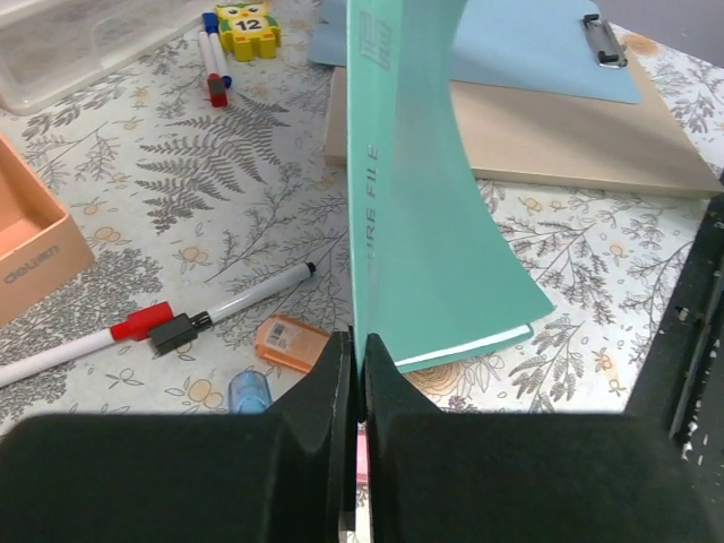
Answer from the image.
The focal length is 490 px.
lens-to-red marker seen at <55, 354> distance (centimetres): 25.8
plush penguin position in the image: Not found.
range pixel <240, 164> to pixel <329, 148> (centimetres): 6.8
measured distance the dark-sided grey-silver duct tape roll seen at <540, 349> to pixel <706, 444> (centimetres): Dark-sided grey-silver duct tape roll not visible.
